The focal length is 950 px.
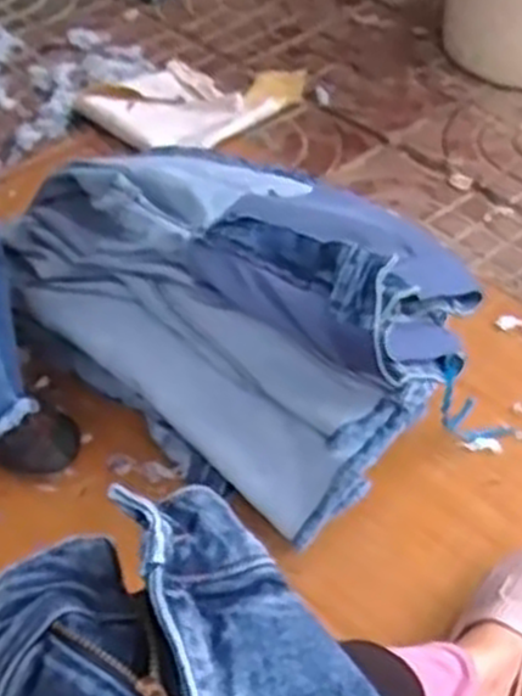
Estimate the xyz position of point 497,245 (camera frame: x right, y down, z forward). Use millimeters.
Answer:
(311, -133, 1261)

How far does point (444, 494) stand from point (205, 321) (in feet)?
0.942

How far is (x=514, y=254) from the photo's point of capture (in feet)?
4.064

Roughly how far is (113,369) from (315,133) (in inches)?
26.55

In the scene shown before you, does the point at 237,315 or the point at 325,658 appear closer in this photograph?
the point at 325,658

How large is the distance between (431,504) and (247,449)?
0.617 ft

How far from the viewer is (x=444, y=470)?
0.947 meters

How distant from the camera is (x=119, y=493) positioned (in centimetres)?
36.7

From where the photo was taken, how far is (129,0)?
6.381 ft

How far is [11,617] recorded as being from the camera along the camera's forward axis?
366mm

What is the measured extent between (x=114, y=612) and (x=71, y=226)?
2.304ft

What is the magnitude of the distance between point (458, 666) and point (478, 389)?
431 mm

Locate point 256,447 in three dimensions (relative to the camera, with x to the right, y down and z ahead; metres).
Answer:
(-0.004, 0.095, 0.903)

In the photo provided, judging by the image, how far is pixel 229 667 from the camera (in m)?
0.355

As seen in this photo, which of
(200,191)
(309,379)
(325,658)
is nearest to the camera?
(325,658)

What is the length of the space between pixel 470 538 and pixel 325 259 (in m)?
0.292

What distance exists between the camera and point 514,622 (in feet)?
2.369

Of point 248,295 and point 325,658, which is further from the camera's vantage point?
point 248,295

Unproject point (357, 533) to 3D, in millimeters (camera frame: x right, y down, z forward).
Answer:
(91, 176, 890)

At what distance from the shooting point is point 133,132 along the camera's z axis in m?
1.522

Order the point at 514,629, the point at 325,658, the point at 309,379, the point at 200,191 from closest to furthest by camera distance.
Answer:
the point at 325,658 → the point at 514,629 → the point at 309,379 → the point at 200,191

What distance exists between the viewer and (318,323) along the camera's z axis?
86.0 centimetres

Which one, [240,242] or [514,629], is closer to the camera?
[514,629]
